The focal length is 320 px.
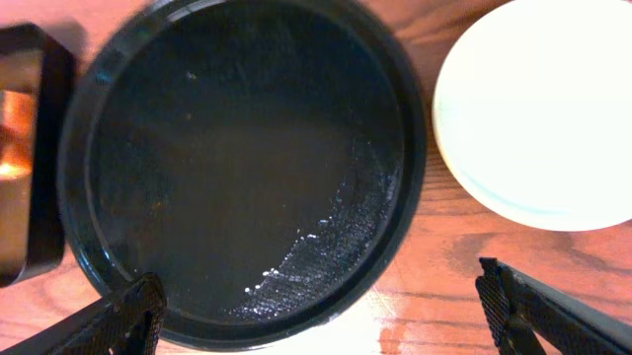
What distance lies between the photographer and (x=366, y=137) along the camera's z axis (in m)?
0.289

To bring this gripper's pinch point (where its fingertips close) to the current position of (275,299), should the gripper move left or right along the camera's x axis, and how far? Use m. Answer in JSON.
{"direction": "left", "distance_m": 0.034}

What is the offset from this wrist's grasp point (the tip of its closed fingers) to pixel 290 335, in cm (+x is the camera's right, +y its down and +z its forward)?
(-1.8, 9.8, 17.0)

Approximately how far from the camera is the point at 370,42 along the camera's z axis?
0.294 metres

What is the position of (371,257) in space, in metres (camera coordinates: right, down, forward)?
(0.050, 0.069, 0.271)

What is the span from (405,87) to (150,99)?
0.840 ft

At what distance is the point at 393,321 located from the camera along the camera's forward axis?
0.885 feet

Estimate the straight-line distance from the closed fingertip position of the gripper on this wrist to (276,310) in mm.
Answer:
209

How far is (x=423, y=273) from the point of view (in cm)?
27.1

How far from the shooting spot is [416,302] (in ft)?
0.881

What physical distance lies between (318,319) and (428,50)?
25.8cm

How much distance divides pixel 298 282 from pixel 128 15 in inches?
13.54

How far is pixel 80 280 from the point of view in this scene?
12.79 inches

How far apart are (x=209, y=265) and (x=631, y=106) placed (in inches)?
15.09

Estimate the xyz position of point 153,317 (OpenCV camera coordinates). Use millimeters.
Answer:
(-45, 40, 90)

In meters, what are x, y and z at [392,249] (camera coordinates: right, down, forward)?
(0.066, 0.061, 0.265)

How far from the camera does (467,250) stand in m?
0.267

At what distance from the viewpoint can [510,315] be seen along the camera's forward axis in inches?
3.22

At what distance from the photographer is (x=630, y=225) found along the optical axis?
24.9 centimetres

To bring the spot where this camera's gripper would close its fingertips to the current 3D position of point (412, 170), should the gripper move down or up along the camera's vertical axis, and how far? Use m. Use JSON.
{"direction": "up", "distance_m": 0.040}

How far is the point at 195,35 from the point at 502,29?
29.1 centimetres

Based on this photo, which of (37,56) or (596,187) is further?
(37,56)

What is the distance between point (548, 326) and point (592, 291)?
0.826 ft

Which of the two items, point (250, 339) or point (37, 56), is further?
point (37, 56)
